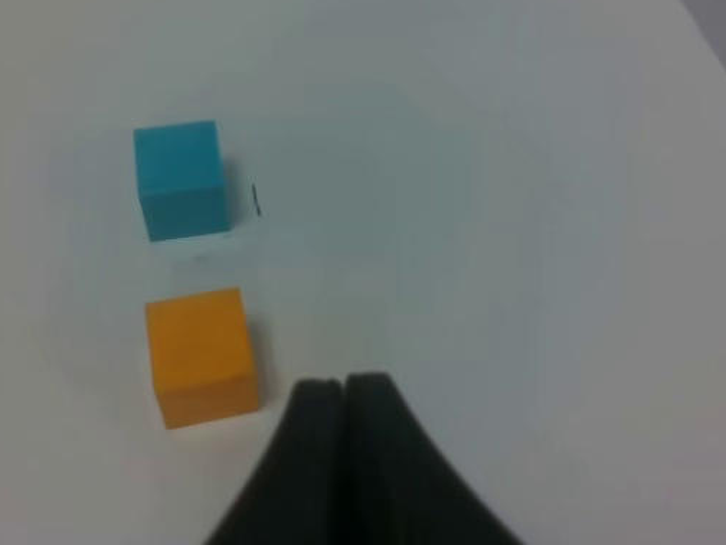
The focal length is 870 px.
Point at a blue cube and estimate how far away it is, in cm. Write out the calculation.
Pixel: (177, 156)
Opposite edges: (174, 126), (187, 235)
Size in pixels = √((187 - 174)² + (235 - 126)²) = 110 px
True size ≈ 5.3 cm
Distance = focal length · true size / size in pixels = 870 · 5.3 / 110 = 41.9 cm
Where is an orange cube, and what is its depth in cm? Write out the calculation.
Pixel: (203, 365)
Opposite edges: (189, 296), (213, 420)
Size in pixels = √((213 - 189)² + (420 - 296)²) = 126 px
True size ≈ 5.4 cm
Distance = focal length · true size / size in pixels = 870 · 5.4 / 126 = 37.3 cm
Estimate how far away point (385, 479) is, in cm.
8.9
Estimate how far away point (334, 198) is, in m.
0.447
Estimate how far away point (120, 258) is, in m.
0.424
